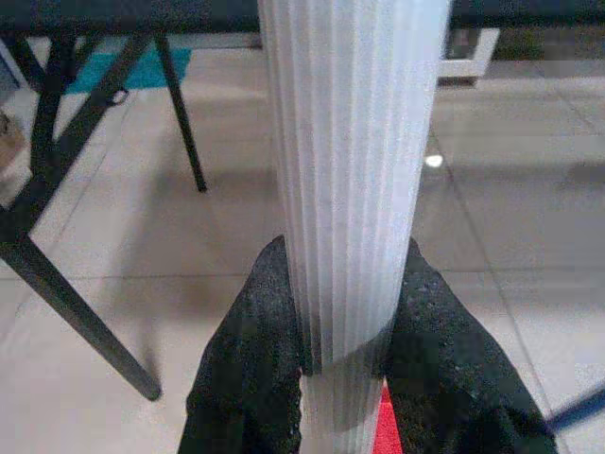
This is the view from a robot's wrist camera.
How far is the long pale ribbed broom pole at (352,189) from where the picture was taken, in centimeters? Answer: Around 5.4 cm.
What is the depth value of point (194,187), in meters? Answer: The camera is 1.116 m from point (194,187).
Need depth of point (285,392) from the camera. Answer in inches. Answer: Depth: 2.4 in.
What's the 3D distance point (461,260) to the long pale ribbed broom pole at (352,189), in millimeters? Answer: About 953 mm.
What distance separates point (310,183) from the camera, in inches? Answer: Its depth is about 2.2 in.
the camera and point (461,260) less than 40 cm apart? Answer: No.
